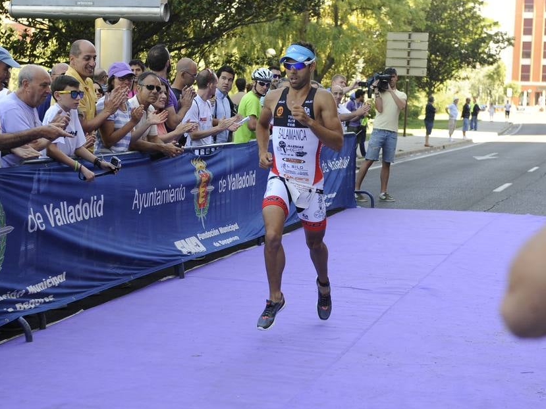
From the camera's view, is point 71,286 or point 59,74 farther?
point 59,74

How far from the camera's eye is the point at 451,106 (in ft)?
138

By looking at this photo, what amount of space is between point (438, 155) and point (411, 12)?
14.5 m

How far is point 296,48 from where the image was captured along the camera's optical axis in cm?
712

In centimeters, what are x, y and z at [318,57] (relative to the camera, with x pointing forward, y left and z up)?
(3953, -187, 606)

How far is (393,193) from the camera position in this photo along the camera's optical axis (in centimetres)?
1770

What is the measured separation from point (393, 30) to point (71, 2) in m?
29.5

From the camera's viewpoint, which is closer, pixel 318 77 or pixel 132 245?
pixel 132 245

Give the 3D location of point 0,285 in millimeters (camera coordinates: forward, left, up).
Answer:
(6616, 1870, -555)

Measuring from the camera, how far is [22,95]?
7.42 m

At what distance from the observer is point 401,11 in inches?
1644

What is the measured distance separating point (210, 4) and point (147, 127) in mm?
11881

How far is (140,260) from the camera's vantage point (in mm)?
8622

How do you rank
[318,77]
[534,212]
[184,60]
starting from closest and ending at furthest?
1. [184,60]
2. [534,212]
3. [318,77]

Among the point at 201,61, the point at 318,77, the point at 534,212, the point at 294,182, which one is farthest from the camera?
the point at 318,77

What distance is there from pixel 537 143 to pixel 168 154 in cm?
3544

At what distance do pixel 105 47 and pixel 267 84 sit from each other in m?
3.77

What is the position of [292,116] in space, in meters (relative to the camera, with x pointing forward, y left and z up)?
(7.26, -0.14, 0.66)

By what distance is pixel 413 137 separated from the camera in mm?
42754

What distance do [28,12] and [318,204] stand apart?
32.8 ft

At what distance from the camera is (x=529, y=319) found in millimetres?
1394

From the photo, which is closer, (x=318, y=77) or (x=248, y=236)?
(x=248, y=236)

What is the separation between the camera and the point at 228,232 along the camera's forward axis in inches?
418
